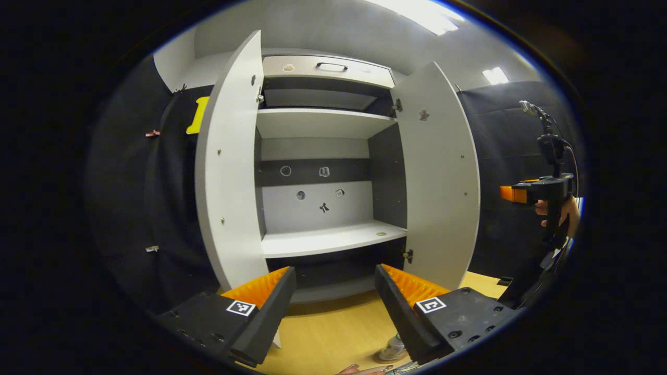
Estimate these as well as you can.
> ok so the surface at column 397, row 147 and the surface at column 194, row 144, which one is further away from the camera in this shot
The surface at column 194, row 144.
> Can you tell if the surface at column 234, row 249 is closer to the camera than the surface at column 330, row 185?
Yep.
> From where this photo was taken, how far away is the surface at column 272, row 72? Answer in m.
0.406 meters.
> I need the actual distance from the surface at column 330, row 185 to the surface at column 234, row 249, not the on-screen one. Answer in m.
0.567 meters.
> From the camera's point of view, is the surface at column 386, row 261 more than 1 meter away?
Nope.
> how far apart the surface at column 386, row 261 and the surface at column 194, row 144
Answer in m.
1.256 meters.
